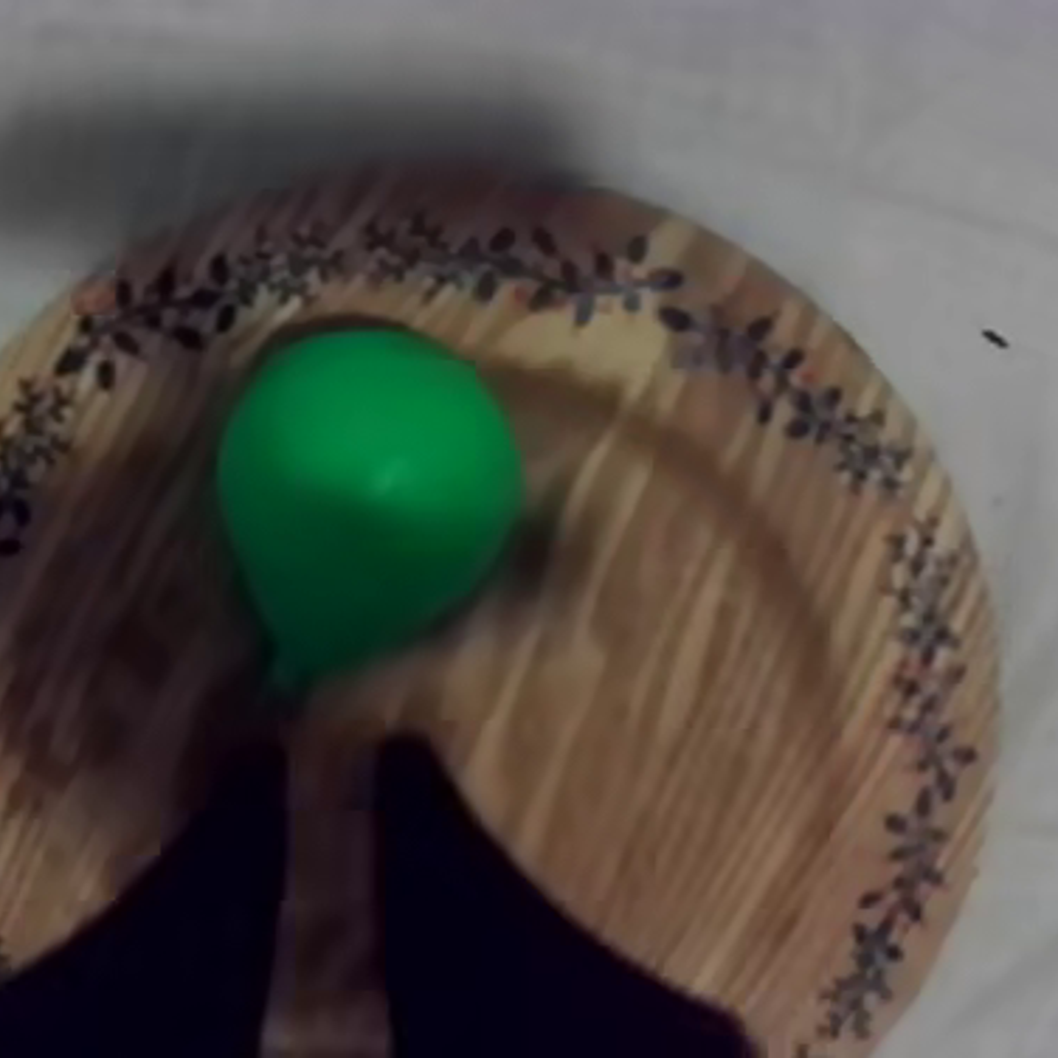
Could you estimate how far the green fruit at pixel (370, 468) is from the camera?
Close to 21.6cm.

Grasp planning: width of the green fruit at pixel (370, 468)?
Just about 6.3cm.

